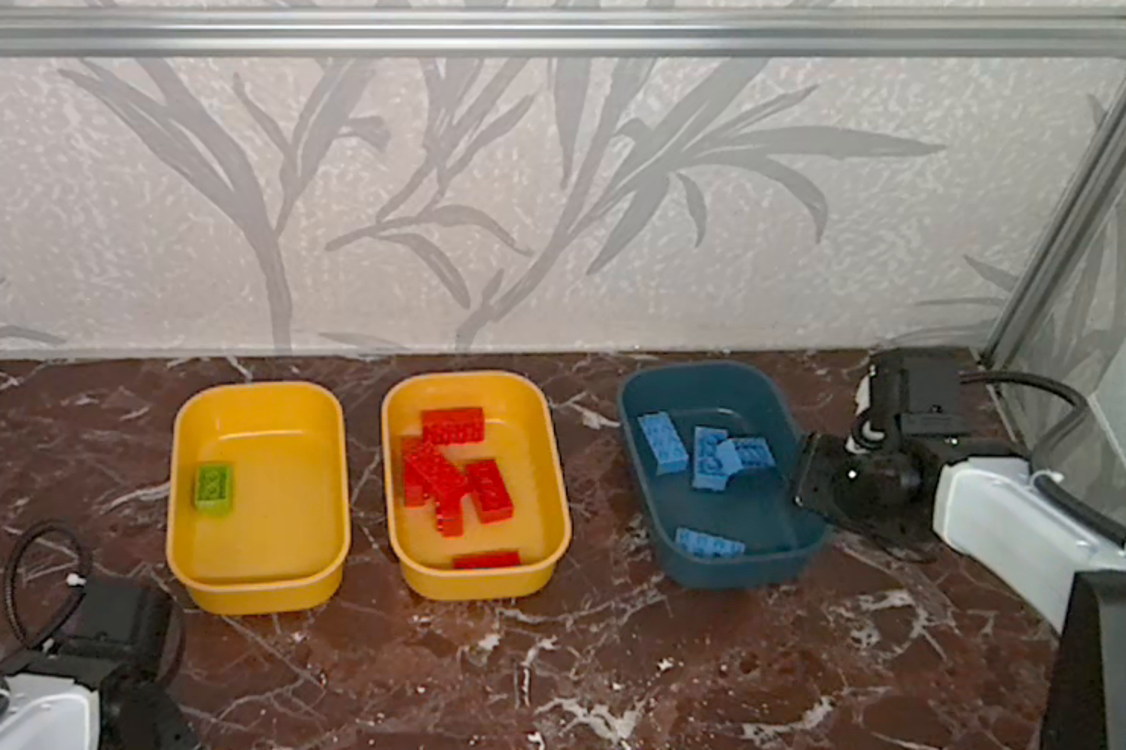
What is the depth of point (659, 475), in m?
1.13
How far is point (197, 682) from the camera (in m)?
0.98
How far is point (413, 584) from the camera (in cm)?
102.4
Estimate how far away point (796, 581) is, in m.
1.05
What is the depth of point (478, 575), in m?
1.02
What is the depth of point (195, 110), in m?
1.04
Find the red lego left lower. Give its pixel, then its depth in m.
(458, 425), 1.142 m
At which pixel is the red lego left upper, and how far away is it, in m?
(486, 481), 1.110 m
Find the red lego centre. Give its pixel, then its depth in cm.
(420, 461), 107.2 cm
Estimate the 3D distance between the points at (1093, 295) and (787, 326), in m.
0.29
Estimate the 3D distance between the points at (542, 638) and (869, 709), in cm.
28.7
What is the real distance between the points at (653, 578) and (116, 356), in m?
0.63
